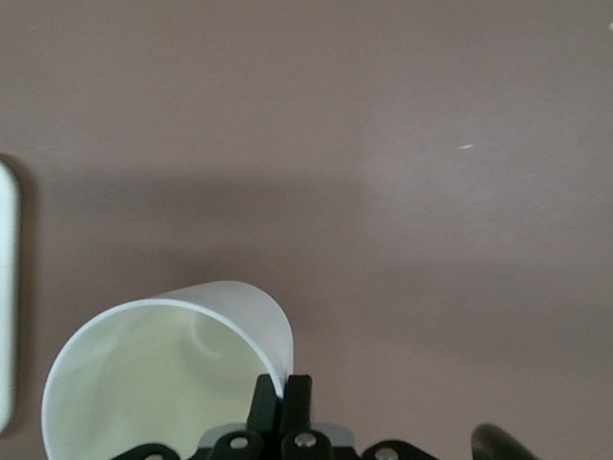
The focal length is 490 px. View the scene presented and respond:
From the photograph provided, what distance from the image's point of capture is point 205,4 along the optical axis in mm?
342

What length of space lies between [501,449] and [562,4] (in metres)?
0.32

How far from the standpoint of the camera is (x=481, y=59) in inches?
13.05

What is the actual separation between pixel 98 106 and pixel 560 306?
0.36 metres

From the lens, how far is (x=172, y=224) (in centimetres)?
35.7

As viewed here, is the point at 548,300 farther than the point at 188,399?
Yes

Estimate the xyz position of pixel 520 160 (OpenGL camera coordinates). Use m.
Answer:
(0.148, 0.048, -0.335)

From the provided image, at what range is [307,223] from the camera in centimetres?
35.0

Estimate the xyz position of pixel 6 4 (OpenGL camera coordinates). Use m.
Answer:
(-0.216, 0.163, -0.353)

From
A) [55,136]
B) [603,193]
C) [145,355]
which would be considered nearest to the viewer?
[145,355]

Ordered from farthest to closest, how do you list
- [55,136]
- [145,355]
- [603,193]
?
[55,136]
[603,193]
[145,355]

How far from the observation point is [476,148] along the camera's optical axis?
0.34 metres

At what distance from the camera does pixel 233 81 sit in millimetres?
345

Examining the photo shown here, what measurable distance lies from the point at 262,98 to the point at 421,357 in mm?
216

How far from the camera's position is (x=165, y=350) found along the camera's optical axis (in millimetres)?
216

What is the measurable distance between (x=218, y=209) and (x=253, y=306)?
0.509 feet

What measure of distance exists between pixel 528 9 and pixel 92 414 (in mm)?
347

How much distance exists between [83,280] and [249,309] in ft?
0.72

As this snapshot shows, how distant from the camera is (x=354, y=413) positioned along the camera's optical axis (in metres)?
0.36

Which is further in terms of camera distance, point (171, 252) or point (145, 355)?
point (171, 252)

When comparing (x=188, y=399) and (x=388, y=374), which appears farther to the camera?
(x=388, y=374)

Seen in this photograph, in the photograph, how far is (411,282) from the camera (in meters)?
0.35

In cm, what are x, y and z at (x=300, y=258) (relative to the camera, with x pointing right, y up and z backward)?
(-0.4, -2.0, -35.2)
